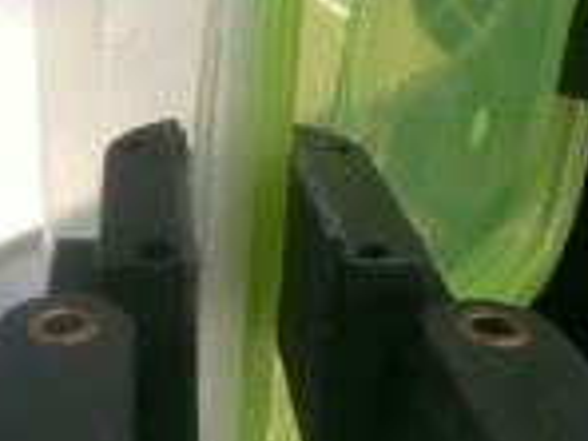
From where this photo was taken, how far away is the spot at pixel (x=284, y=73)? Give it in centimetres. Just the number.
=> 9.9
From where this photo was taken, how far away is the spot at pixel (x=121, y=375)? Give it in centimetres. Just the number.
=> 6.7
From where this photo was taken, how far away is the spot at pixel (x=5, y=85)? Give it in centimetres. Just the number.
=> 46.2
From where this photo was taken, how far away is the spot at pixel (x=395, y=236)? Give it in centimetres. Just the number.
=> 8.7
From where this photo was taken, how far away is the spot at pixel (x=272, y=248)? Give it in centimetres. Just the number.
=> 10.2
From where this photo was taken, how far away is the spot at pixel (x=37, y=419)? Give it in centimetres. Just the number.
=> 6.1
